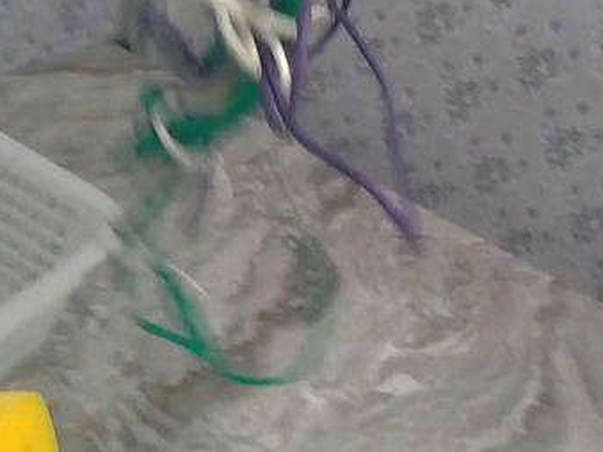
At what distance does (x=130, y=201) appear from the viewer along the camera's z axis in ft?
2.023

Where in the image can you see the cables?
[239, 9]

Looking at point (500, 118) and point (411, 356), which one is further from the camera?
point (500, 118)

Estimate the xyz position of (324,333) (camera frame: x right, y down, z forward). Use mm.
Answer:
(19, 82, 545)

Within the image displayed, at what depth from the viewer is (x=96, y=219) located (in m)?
0.440

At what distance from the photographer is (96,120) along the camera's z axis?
70.9 centimetres

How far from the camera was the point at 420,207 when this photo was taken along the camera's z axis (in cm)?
71.1

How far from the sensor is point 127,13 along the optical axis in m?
0.865

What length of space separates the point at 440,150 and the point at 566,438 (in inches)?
13.59

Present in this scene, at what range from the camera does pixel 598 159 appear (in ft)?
2.180

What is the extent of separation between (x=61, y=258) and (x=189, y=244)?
0.466 feet

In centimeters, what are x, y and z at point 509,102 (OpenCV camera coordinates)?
(21.2, -12.6, 68.9)

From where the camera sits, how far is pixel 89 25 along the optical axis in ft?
2.757

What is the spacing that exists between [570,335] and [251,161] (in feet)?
1.139

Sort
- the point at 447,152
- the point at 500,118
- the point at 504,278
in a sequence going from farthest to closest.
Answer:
the point at 447,152
the point at 500,118
the point at 504,278

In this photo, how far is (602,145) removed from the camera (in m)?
0.656

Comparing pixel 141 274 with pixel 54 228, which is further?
pixel 141 274

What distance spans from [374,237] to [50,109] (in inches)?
13.34
